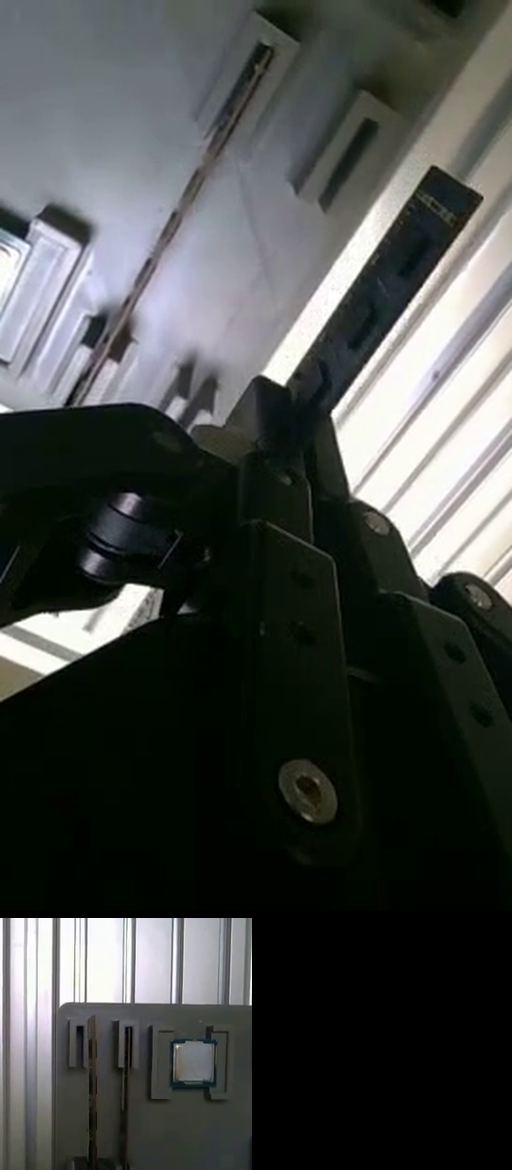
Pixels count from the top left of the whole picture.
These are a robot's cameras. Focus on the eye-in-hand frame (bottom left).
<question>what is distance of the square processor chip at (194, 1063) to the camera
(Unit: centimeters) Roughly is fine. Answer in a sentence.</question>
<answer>The square processor chip at (194, 1063) has a depth from the camera of 28 cm.</answer>
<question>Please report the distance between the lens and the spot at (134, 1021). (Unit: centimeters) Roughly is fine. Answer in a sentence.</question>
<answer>In camera coordinates, the spot at (134, 1021) has a depth of 26 cm.</answer>
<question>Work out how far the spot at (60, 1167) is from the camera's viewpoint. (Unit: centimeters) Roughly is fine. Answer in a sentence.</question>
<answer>The camera is separated from the spot at (60, 1167) by 27 cm.</answer>
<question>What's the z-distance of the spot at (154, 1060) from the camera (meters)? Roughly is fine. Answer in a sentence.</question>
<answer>Measured from the camera, the spot at (154, 1060) is 0.27 m away.</answer>
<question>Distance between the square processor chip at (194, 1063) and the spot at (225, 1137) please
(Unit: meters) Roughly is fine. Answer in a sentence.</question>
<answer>The real-world distance between the square processor chip at (194, 1063) and the spot at (225, 1137) is approximately 0.07 m.</answer>
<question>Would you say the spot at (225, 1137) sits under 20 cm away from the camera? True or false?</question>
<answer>false</answer>
